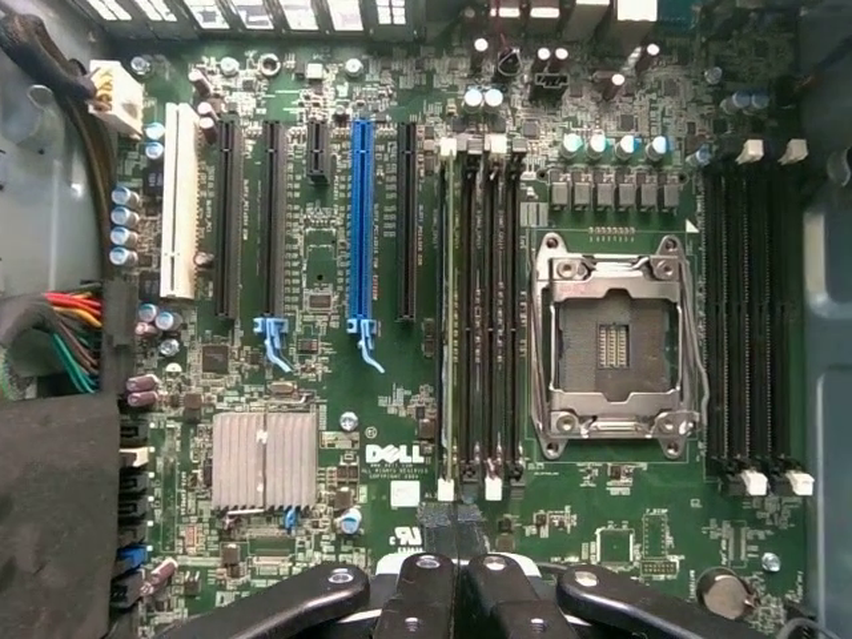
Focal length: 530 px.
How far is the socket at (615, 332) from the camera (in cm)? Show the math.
Actual size ≈ 8.4 cm
Edge pixels: (615, 254), (615, 439)
Size in pixels = 439 - 254 = 185 px
Distance = focal length · actual size / size in pixels = 530 · 8.4 / 185 = 24.1 cm
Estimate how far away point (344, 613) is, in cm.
9.3
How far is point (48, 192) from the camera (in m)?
0.210
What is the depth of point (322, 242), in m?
0.242
